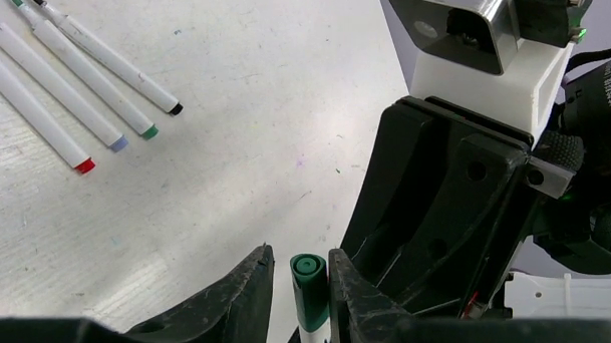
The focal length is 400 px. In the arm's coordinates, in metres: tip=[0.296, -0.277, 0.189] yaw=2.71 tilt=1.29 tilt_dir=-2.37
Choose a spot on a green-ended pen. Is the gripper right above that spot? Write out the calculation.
Green-ended pen: at (306, 266)
Going straight down, the gripper lands at: (96, 274)
Gap right in the picture ≈ -0.010 m (measured in the arm's xy plane; from this camera angle, the point appears right of the landing spot)
Gap up in the picture ≈ -0.006 m (measured in the arm's xy plane; from this camera angle, the point appears above the landing spot)
Picture right, in the arm's axes = (cos(yaw), sin(yaw)) = (cos(2.71), sin(2.71)) = (-0.908, 0.418)
Picture up, in the arm's axes = (-sin(yaw), cos(yaw)) = (-0.418, -0.908)
Move = gap right × picture right + gap up × picture up = -0.010 × (-0.908, 0.418) + (-0.006) × (-0.418, -0.908) = (0.012, 0.001) m
New position = tip + move = (0.296, -0.277) + (0.012, 0.001) = (0.308, -0.276) m
Distance to move = √(0.012² + 0.001²) = 0.012 m
Lined up (within 0.02 m)? 0.012 < 0.02, so yes
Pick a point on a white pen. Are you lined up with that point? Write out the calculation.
White pen: at (70, 27)
Going straight down, the gripper lands at: (96, 274)
Gap right in the picture ≈ -0.042 m
Gap up in the picture ≈ 0.155 m
Picture right, in the arm's axes = (cos(yaw), sin(yaw)) = (cos(2.71), sin(2.71)) = (-0.908, 0.418)
Picture up, in the arm's axes = (-sin(yaw), cos(yaw)) = (-0.418, -0.908)
Move = gap right × picture right + gap up × picture up = -0.042 × (-0.908, 0.418) + 0.155 × (-0.418, -0.908) = (-0.027, -0.158) m
New position = tip + move = (0.296, -0.277) + (-0.027, -0.158) = (0.269, -0.435) m
Distance to move = √((-0.027)² + (-0.158)²) = 0.160 m
Lined up (within 0.02 m)? 0.160 ≥ 0.02, so no
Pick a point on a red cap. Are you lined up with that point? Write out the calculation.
Red cap: at (87, 163)
Going straight down, the gripper lands at: (96, 274)
Gap right in the picture ≈ -0.019 m
Gap up in the picture ≈ 0.068 m
Picture right, in the arm's axes = (cos(yaw), sin(yaw)) = (cos(2.71), sin(2.71)) = (-0.908, 0.418)
Picture up, in the arm's axes = (-sin(yaw), cos(yaw)) = (-0.418, -0.908)
Move = gap right × picture right + gap up × picture up = -0.019 × (-0.908, 0.418) + 0.068 × (-0.418, -0.908) = (-0.011, -0.070) m
New position = tip + move = (0.296, -0.277) + (-0.011, -0.070) = (0.285, -0.347) m
Distance to move = √((-0.011)² + (-0.070)²) = 0.071 m
Lined up (within 0.02 m)? 0.071 ≥ 0.02, so no
